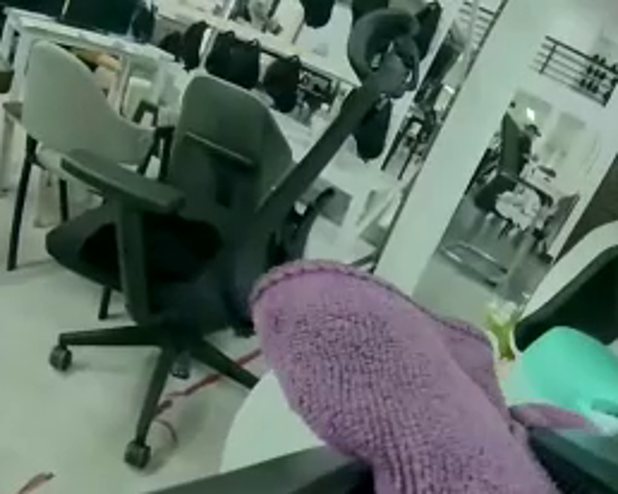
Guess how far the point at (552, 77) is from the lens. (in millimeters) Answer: ~5508 millimeters
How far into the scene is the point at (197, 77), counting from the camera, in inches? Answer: ~47.3 inches
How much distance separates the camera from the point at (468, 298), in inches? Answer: ~75.5 inches
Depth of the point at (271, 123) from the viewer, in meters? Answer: ~1.188 meters
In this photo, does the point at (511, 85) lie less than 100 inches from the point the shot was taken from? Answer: yes
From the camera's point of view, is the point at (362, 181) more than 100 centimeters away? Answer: yes
